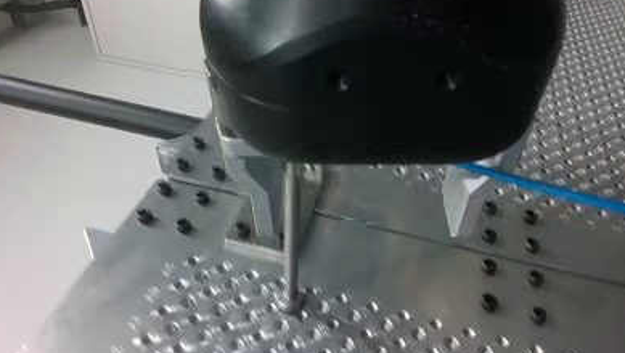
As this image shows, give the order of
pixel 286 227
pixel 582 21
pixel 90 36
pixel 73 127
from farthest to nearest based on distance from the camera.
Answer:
pixel 90 36 → pixel 73 127 → pixel 582 21 → pixel 286 227

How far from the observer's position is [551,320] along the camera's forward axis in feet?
0.994

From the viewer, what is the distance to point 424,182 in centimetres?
39.8

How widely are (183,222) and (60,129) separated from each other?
4.695 ft

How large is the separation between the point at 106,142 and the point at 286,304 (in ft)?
4.603

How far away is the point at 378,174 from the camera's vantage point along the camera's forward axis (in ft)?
1.318

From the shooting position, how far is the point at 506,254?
34.2 centimetres

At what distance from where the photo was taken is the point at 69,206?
1.345 metres

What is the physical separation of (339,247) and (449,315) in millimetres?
85

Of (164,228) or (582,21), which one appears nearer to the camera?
(164,228)

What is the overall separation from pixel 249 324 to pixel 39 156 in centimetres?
142.9

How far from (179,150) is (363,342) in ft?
0.740

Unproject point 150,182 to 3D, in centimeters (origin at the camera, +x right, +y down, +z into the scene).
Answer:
(-46.8, 1.7, 142.8)

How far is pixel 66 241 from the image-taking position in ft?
4.124

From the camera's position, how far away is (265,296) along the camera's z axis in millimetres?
307

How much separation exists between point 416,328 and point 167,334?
148 millimetres

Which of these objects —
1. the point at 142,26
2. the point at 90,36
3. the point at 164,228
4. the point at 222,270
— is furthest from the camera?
the point at 90,36

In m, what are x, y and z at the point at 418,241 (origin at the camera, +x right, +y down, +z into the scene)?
(0.076, 0.047, 0.347)

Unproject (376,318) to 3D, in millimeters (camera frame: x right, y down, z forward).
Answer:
(40, 88, 298)

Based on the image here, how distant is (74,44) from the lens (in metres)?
1.954

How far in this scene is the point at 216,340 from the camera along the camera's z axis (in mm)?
282

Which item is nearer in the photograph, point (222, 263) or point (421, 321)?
point (421, 321)
